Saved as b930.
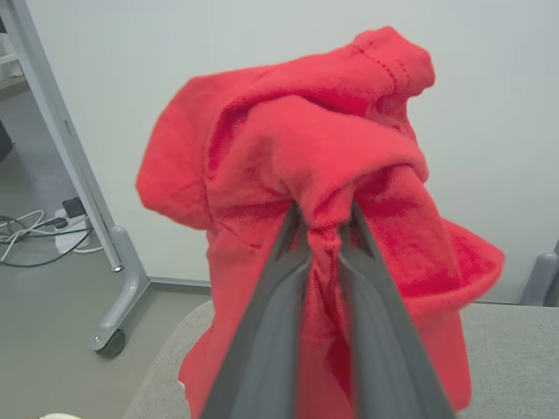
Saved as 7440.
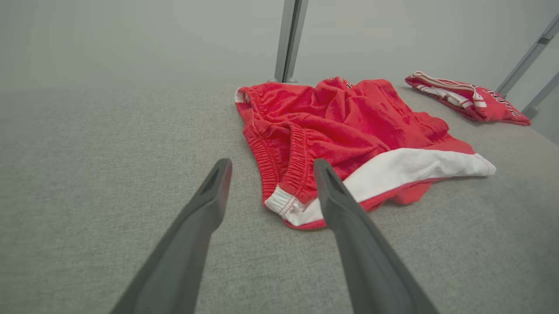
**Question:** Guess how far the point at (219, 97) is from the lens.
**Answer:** 328 millimetres.

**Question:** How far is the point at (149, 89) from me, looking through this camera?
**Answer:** 337 millimetres.

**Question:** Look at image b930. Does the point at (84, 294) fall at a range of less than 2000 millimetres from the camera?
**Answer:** Yes.

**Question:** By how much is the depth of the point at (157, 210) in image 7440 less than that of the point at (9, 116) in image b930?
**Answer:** 2363 millimetres.

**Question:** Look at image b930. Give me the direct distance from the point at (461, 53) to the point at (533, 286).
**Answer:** 531 millimetres.

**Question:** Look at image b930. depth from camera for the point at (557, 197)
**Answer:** 560 millimetres.

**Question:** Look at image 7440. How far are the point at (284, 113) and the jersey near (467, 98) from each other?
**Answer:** 358 millimetres.

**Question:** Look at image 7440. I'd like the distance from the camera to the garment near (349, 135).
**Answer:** 207 millimetres.

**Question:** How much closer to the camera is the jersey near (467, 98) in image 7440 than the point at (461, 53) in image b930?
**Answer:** 92 millimetres.

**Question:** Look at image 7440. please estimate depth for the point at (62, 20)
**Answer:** 463 millimetres.

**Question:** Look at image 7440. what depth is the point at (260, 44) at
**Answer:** 604 millimetres.

